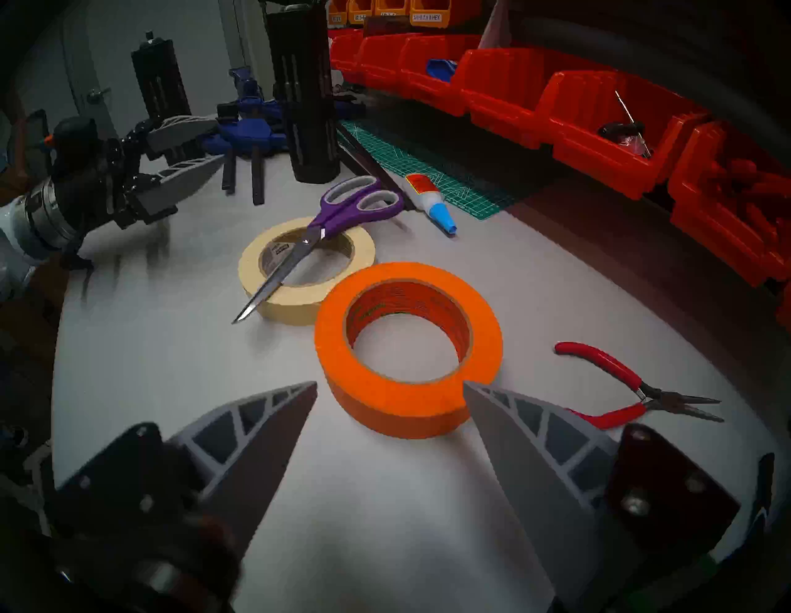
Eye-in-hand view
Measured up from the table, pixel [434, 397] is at 4 centimetres.
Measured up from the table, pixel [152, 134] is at 10 centimetres.
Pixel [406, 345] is 0 centimetres above the table.
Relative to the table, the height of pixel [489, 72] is 13 centimetres.
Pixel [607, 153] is 11 centimetres above the table.
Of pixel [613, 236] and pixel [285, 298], pixel [285, 298] is higher.
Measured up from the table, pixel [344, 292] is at 4 centimetres.
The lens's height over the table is 18 centimetres.
